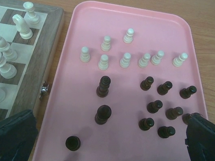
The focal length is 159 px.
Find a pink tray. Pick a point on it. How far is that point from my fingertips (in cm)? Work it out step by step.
Where the fingertips would meet: pixel (112, 122), depth: about 9.5 cm
Pink tray: pixel (143, 18), depth: about 31.0 cm
Forward = object depth - fingertip depth = 31.0 - 9.5 = 21.5 cm
Right of the fingertips: about 6.2 cm
Down from the fingertips: about -12.8 cm
Total distance = sqrt(forward^2 + right^2 + down^2) = sqrt(21.5^2 + 6.2^2 + (-12.8)^2) = 25.8 cm
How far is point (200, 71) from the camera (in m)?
0.274
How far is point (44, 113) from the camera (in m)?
0.207
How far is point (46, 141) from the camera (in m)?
0.192
